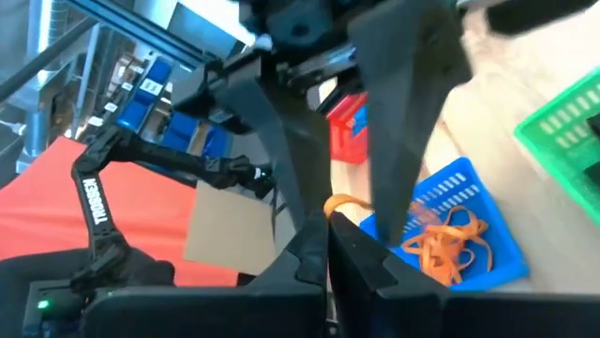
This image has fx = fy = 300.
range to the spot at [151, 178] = 2273 millimetres
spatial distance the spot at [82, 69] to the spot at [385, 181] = 4687 millimetres
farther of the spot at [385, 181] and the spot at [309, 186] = the spot at [309, 186]
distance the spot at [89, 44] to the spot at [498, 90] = 4524 millimetres
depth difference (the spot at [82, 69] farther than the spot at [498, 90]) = 3357 millimetres
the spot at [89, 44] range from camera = 3625 millimetres
